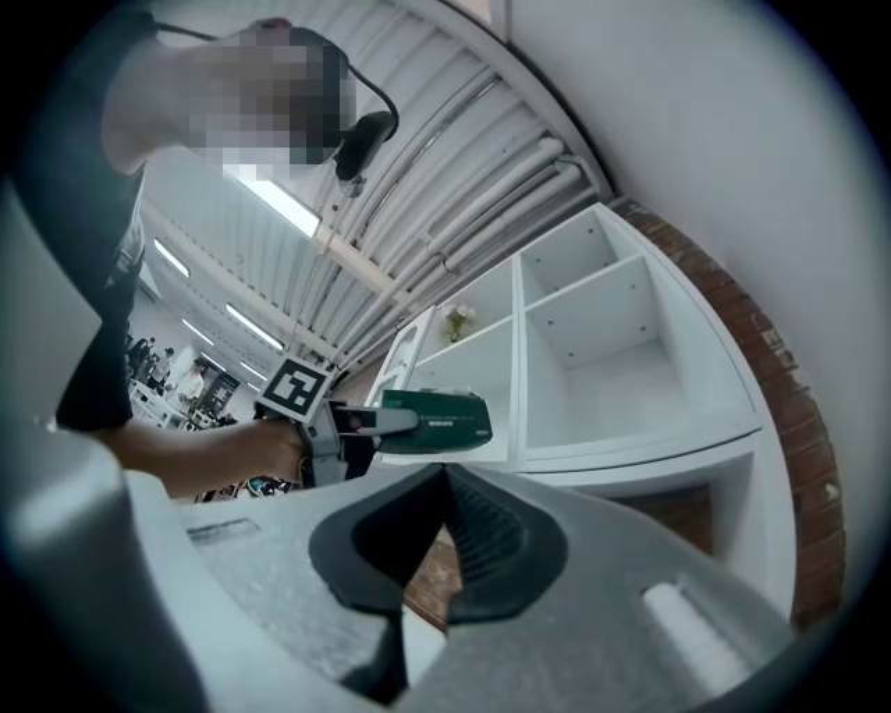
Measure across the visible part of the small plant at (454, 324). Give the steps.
True size ~ 14.9 cm
Edge pixels: (447, 339), (464, 305)
Size in the image = sqrt((464 - 447)**2 + (339 - 305)**2) = 38 px
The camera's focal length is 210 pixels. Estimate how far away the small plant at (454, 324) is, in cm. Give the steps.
Distance from the camera = focal length * true size / size in the image = 210 * 14.9 / 38 = 82.3 cm
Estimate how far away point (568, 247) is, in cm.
57.3
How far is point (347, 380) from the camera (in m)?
3.33
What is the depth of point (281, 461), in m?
0.17
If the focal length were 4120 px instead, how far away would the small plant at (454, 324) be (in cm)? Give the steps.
Distance from the camera = focal length * true size / size in the image = 4120 * 14.9 / 38 = 1615.5 cm
